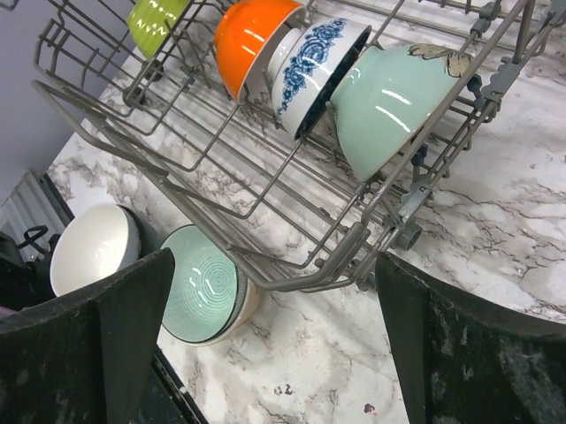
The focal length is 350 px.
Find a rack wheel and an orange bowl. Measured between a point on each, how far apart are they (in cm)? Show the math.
Rack wheel: pixel (409, 236), depth ≈ 30.4 cm
Orange bowl: pixel (250, 22), depth ≈ 31.7 cm
Gap across the image ≈ 24.2 cm
Depth gap = 31.7 − 30.4 = 1.3 cm
Total distance = √(gap across the image² + depth gap²) = √(24.2² + 1.3²) = 24.2 cm
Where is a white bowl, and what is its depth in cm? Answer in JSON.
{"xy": [97, 246], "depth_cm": 43.3}
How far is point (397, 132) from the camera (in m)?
0.229
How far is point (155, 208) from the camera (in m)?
0.489
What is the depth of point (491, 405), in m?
0.067
